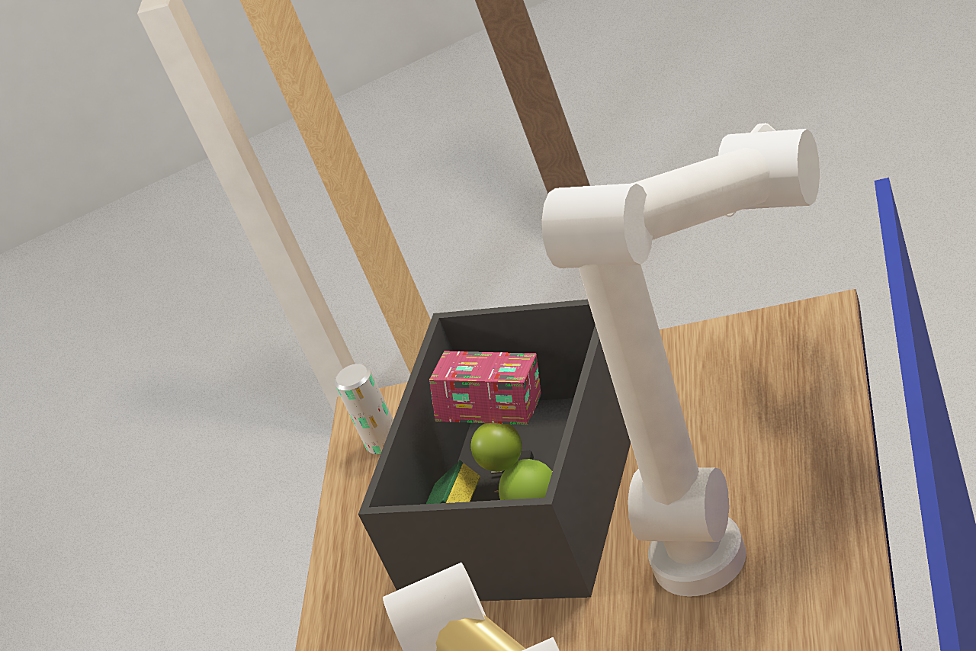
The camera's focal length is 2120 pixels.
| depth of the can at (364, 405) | 9.7 feet. |
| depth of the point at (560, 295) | 15.1 feet. |
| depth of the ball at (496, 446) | 9.0 feet. |
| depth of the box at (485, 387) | 9.0 feet. |
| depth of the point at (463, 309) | 15.4 feet. |
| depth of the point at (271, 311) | 16.1 feet. |
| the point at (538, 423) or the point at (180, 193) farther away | The point at (180, 193). |
